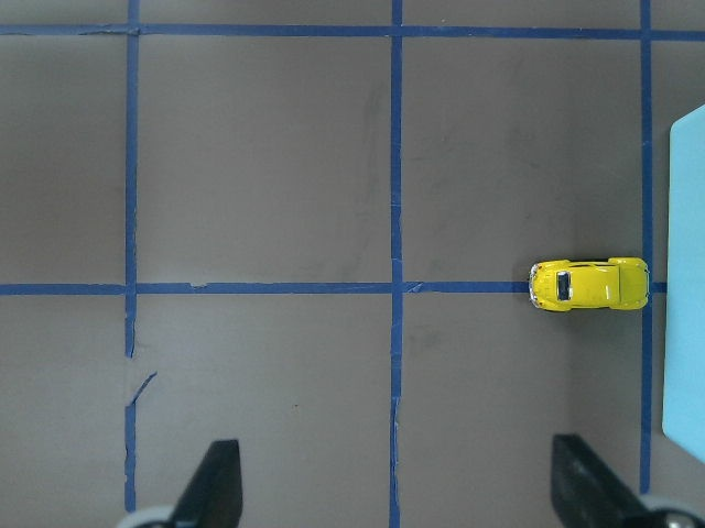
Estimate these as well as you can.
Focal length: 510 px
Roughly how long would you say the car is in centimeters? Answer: 10.5
